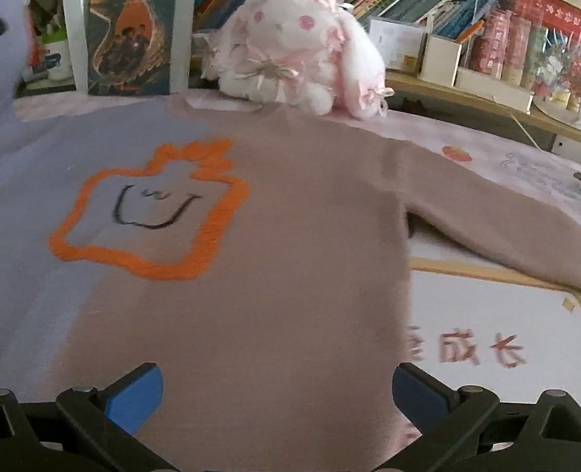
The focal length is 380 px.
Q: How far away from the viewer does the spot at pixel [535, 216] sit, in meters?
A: 0.314 meters
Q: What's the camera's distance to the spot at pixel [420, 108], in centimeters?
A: 55.4 centimeters
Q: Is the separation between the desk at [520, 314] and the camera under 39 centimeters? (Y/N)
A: Y
